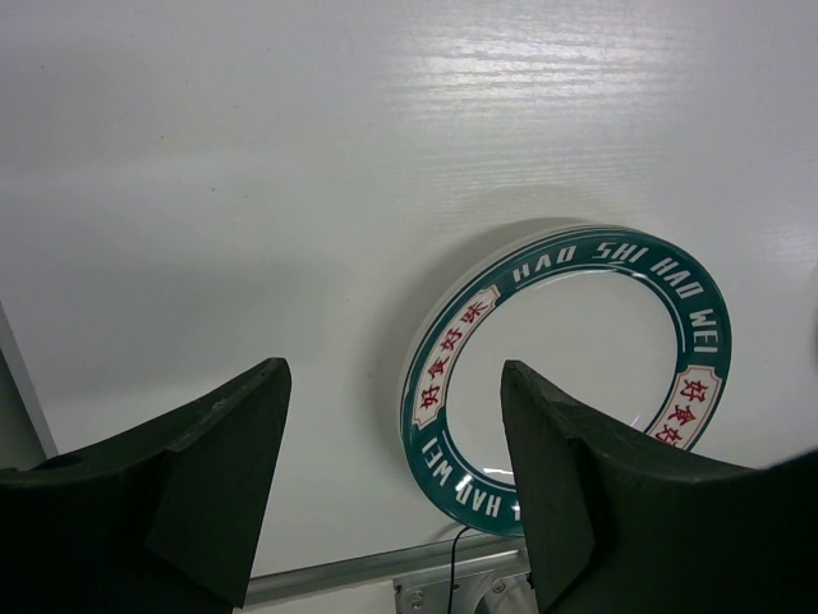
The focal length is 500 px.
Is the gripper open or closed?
The gripper is open.

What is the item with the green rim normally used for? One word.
Eating

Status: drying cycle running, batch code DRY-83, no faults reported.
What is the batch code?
It's DRY-83.

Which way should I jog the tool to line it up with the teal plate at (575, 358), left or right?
right

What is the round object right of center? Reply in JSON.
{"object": "plate"}

